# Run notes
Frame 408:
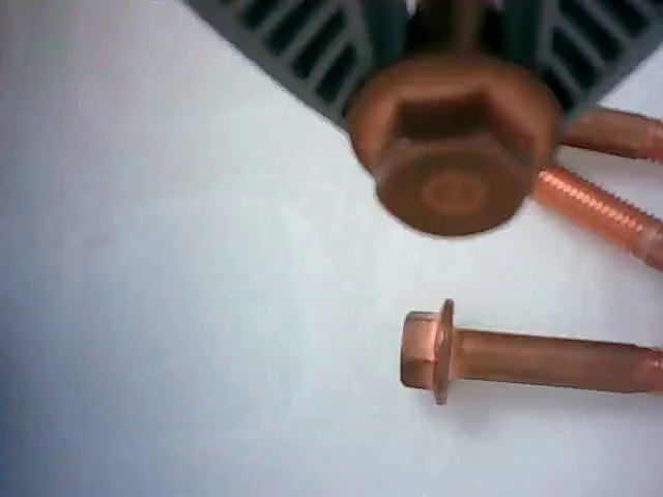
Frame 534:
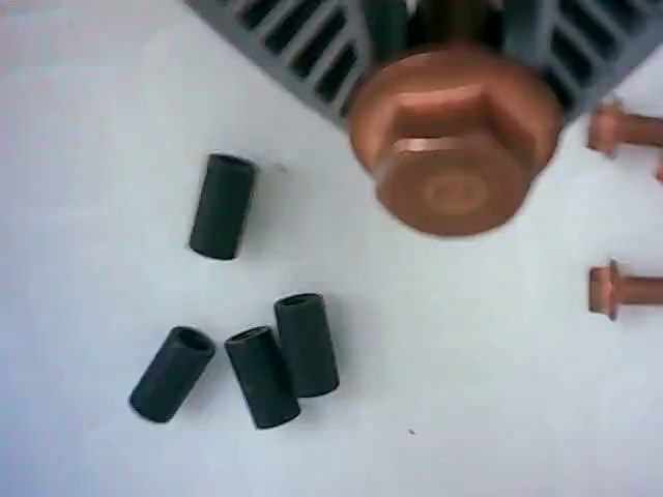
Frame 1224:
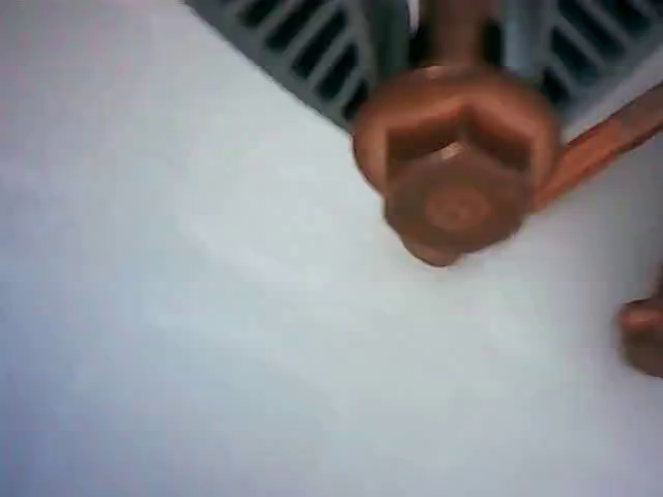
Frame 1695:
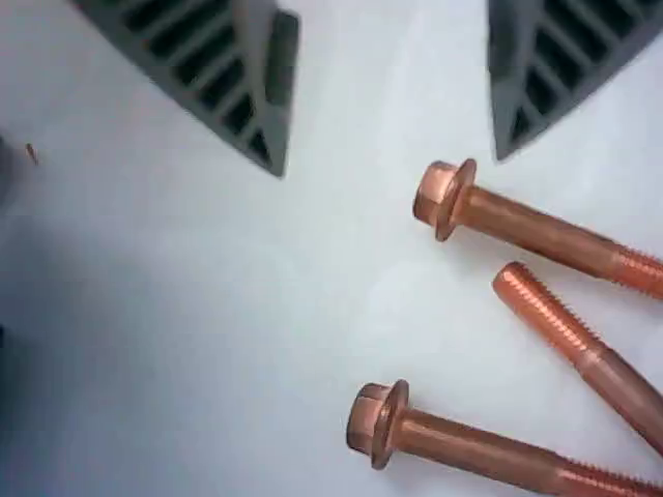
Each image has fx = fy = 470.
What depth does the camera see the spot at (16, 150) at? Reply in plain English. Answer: Roughly 8.1 in from the viewpoint.
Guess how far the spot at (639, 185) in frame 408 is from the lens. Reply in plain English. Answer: Its depth is about 7.9 in.
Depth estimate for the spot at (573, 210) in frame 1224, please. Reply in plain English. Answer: The depth is 7.9 in.
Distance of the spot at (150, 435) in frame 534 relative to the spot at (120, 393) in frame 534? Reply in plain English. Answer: About 1.2 in apart.
